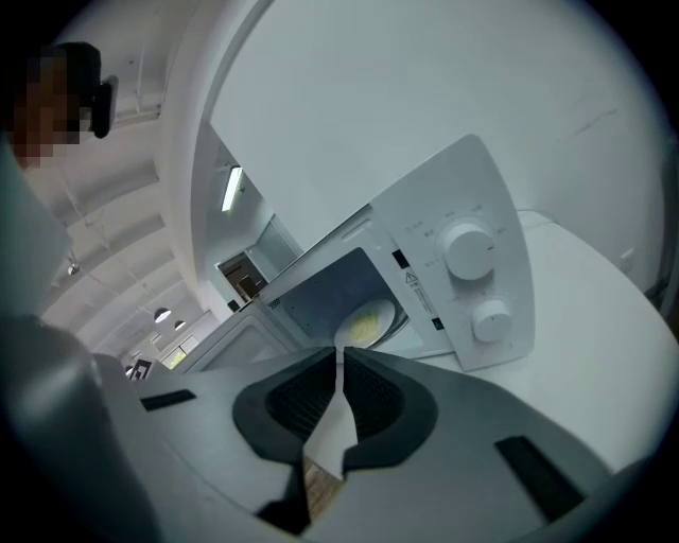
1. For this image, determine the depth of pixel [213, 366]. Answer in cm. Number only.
24.2
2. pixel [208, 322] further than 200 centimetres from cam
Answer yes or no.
yes
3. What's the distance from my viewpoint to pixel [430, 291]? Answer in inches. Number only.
5.3
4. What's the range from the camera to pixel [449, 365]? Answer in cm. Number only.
19.8
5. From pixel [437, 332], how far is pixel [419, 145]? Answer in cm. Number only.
48.1
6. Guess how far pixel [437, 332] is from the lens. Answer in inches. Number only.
7.5
